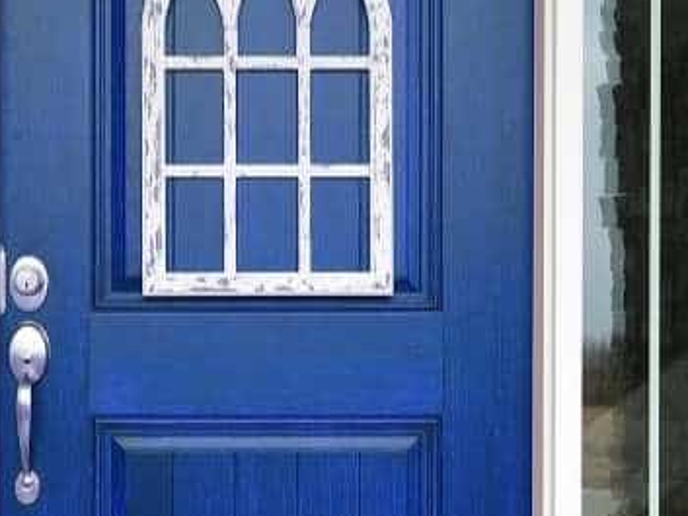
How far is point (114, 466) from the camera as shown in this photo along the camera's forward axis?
7.20ft

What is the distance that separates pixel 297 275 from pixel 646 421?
24.3 inches

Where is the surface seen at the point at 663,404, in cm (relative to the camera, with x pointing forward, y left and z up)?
(222, -52, -24)

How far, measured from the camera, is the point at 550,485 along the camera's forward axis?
7.08 ft

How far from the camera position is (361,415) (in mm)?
2231

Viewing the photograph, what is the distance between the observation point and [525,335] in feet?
7.38

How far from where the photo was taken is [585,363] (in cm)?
220

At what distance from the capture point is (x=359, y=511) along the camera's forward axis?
7.30ft

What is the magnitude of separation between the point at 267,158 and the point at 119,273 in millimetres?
311

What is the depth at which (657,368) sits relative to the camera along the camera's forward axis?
87.2 inches

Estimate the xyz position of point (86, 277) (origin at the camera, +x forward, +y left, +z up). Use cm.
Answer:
(220, 42, -3)

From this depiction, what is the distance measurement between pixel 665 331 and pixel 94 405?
94 centimetres

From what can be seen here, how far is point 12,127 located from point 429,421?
842 mm

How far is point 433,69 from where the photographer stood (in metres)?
2.27

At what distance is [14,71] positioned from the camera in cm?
221

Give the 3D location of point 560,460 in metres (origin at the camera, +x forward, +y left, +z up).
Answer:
(2.15, -0.34, -0.32)

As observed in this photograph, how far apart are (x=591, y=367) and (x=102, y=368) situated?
80 centimetres
